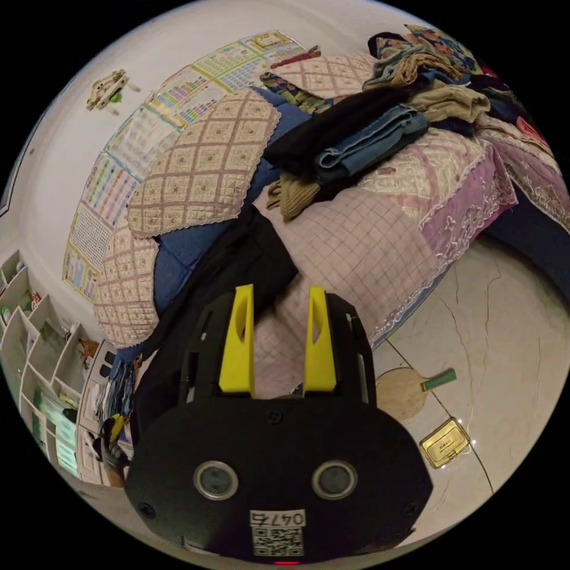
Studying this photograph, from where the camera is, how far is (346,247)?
237 mm

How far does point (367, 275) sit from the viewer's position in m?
0.232

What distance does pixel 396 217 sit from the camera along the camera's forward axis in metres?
0.214

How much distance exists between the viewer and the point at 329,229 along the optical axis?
256mm

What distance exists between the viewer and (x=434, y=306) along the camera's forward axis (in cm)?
51.8

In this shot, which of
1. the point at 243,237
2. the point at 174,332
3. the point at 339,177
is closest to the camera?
the point at 339,177

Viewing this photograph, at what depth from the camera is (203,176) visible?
0.627 metres

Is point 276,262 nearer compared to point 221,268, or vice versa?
point 276,262

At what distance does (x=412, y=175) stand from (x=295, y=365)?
414 millimetres

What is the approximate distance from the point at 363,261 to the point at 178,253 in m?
0.905

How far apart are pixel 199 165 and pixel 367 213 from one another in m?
0.813

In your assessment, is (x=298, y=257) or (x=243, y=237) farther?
(x=243, y=237)

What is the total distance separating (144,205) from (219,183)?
481 mm

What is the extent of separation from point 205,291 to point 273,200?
0.351 metres

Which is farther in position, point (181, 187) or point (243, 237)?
point (181, 187)

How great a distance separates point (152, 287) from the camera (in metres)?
0.776

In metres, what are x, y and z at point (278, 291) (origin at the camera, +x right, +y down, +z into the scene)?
(-0.012, 0.006, 0.257)

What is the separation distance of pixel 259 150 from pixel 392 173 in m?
0.631

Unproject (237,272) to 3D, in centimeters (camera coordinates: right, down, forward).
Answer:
(-10.2, -3.4, 34.6)

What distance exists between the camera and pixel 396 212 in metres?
0.213

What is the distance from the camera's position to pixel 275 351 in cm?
26.0

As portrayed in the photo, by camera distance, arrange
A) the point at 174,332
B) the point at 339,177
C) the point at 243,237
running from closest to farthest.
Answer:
the point at 339,177, the point at 243,237, the point at 174,332

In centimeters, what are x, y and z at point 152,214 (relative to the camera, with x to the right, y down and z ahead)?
(-72.2, -39.6, 68.2)
